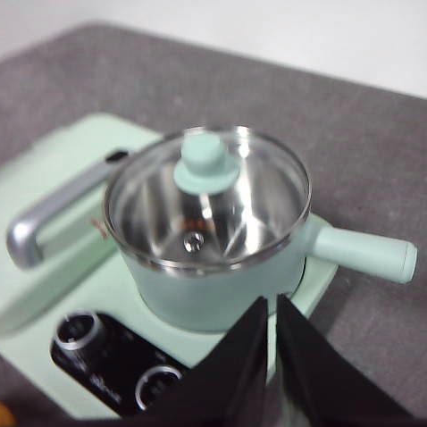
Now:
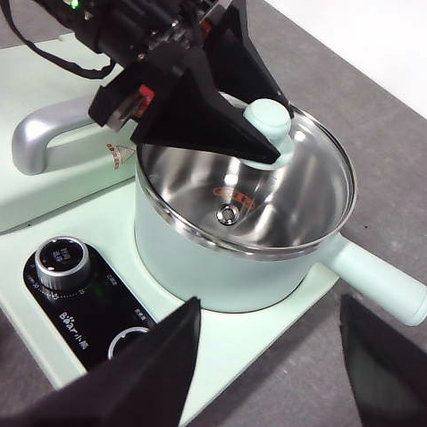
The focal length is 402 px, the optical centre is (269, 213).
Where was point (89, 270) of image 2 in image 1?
[106, 333]
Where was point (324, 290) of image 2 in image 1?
[327, 279]
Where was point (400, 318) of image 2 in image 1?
[393, 279]
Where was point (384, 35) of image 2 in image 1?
[321, 31]
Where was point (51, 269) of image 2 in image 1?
[71, 342]
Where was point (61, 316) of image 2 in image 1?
[93, 381]
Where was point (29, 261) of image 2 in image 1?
[52, 343]
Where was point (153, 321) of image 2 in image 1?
[171, 357]
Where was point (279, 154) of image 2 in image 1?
[226, 173]
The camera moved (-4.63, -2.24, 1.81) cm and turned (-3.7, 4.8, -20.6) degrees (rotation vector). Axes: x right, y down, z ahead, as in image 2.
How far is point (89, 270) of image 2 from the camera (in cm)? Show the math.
In image 1: (106, 333)
Lens distortion: small
Corrected for the turn = (106, 333) rotated by (3.7, -4.8, 20.6) degrees = (40, 238)
Parallax in x = 40 - 89 = -49 px
Pixels from centre = 40 - 269 = -229 px
Depth = (focal length * move right - pixels from centre * move ahead) / parallax = (402 * (-4.63) - (-229) * 1.81) / (-49) = (-1861.26 - (-414.49)) / (-49) = -1446.77 / (-49) = 29.5 cm
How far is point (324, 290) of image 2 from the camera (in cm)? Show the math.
In image 1: (327, 279)
Lens distortion: small
Corrected for the turn = (327, 279) rotated by (3.7, -4.8, 20.6) degrees = (271, 263)
Parallax in x = 271 - 324 = -53 px
Pixels from centre = 271 - 269 = 2 px
Depth = (focal length * move right - pixels from centre * move ahead) / parallax = (402 * (-4.63) - 2 * 1.81) / (-53) = (-1861.26 - 3.62) / (-53) = -1864.88 / (-53) = 35.2 cm
